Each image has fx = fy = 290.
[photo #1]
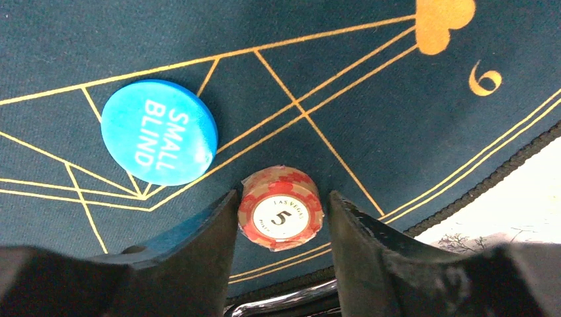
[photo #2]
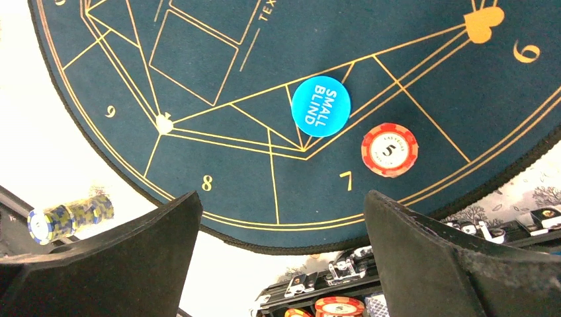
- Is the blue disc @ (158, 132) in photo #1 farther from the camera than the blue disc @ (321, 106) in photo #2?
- No.
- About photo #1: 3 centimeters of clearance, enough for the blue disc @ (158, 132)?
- No.
